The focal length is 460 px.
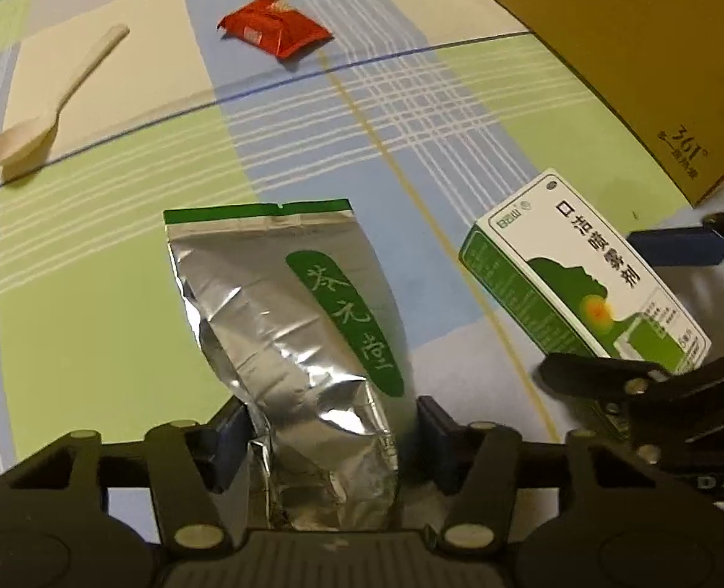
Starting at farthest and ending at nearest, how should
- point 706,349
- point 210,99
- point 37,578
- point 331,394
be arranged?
point 210,99, point 706,349, point 331,394, point 37,578

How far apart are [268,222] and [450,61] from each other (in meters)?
0.195

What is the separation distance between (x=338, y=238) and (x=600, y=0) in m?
0.244

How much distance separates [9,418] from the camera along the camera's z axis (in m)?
0.158

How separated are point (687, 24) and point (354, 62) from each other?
0.208 m

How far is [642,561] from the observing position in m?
0.049

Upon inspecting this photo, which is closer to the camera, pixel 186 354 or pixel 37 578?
pixel 37 578

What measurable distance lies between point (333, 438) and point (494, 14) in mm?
336

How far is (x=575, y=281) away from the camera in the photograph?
17.3 cm

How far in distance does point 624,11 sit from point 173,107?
284 mm

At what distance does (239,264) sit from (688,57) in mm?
267

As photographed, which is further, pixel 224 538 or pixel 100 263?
pixel 100 263

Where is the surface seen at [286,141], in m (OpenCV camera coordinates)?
(-0.039, -0.080, 0.232)

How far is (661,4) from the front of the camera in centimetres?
18.6

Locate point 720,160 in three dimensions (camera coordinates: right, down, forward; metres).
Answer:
(0.214, -0.078, 0.204)

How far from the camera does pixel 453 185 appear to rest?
0.227 meters

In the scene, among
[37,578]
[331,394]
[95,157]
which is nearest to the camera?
[37,578]

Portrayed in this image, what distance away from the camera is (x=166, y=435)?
0.298 feet

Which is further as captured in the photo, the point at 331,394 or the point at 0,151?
the point at 0,151

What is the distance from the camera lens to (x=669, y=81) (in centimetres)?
21.3

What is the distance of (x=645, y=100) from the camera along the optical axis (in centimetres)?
23.8

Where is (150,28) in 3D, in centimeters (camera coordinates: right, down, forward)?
(-15.0, -19.4, 26.9)

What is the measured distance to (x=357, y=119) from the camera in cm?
24.3
